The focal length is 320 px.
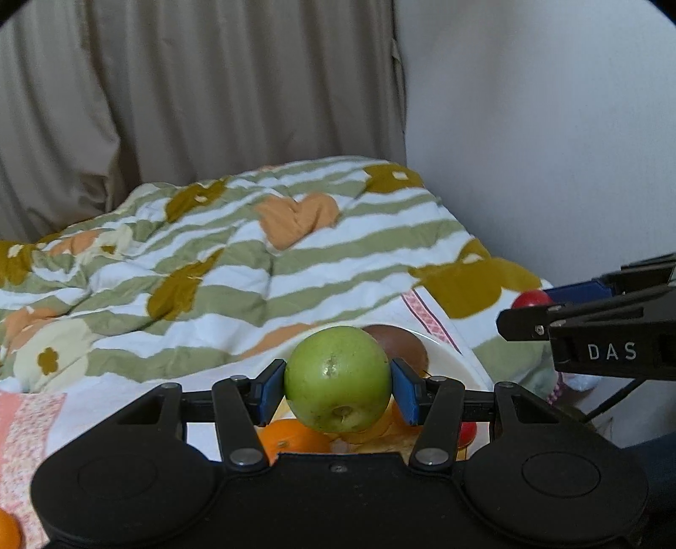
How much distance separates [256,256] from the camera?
2.174 feet

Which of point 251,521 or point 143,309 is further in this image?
point 143,309

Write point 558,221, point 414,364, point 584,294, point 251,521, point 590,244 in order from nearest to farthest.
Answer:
point 251,521, point 584,294, point 414,364, point 590,244, point 558,221

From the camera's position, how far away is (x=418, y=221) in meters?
0.746

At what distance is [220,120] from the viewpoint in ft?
3.378

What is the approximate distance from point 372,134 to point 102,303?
3.928 feet

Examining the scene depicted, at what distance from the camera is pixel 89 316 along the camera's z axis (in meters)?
0.558

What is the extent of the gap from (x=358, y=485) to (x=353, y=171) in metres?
1.020

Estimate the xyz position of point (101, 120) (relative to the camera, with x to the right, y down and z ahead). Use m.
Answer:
(-0.832, -0.615, 0.739)

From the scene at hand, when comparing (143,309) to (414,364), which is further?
(143,309)

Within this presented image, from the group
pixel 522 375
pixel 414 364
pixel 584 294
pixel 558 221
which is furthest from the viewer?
pixel 558 221

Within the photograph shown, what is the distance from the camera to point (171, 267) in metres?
0.697

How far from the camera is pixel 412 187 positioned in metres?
0.897

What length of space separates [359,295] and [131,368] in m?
0.461

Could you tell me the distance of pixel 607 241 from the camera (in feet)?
1.527

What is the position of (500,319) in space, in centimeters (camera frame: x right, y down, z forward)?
(9.4, 1.4, 16.6)

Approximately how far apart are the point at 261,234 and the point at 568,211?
70.7cm

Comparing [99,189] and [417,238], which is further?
[99,189]

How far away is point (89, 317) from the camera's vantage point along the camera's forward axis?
1.825 feet

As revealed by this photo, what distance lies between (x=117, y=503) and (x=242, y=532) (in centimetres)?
2.5

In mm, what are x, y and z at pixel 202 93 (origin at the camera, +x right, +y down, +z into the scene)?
(-514, -760, 926)

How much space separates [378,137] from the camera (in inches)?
48.93

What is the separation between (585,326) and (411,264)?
0.577m
